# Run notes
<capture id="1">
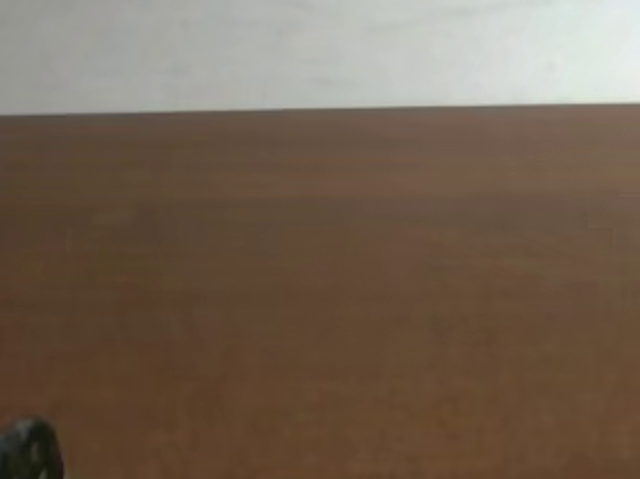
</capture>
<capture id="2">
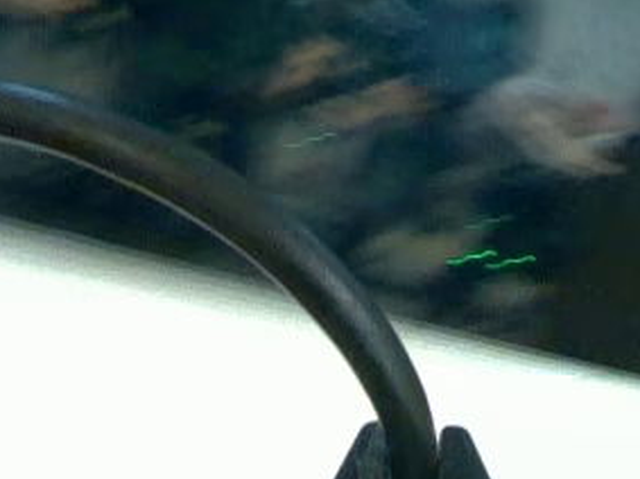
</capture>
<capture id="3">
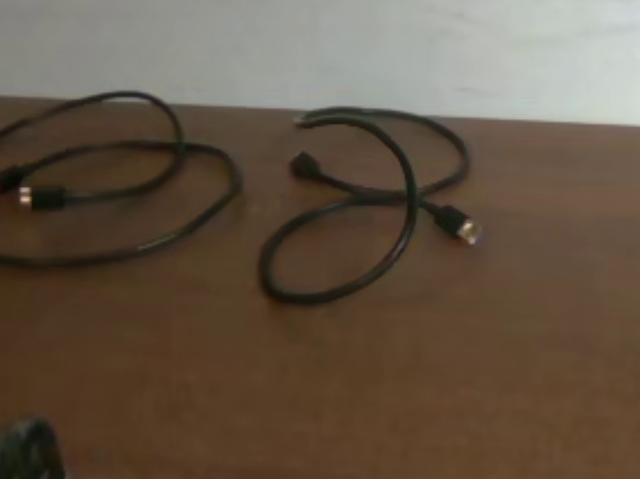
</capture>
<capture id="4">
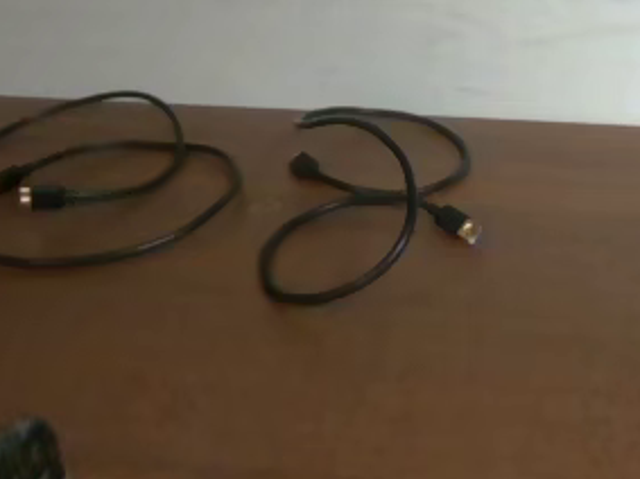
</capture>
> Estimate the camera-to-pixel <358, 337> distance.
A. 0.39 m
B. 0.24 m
A
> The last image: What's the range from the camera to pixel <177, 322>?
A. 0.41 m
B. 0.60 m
A
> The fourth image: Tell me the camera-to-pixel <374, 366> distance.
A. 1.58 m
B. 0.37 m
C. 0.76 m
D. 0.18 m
B
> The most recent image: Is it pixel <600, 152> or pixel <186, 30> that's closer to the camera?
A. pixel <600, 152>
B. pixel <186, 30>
A
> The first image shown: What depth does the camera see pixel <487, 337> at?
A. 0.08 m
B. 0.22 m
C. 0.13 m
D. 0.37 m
D
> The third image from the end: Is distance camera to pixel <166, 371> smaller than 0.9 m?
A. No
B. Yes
B
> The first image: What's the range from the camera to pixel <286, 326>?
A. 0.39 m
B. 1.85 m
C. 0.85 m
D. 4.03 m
A
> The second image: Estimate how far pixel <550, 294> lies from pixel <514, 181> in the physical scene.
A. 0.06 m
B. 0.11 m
B
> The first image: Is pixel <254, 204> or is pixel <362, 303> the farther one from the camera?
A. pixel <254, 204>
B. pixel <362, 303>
A
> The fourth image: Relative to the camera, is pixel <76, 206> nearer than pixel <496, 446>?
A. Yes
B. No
B
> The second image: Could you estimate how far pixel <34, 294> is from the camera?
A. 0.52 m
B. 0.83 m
A
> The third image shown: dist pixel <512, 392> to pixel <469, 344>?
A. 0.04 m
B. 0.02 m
A
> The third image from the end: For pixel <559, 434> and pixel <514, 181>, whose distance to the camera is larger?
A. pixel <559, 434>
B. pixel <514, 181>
A
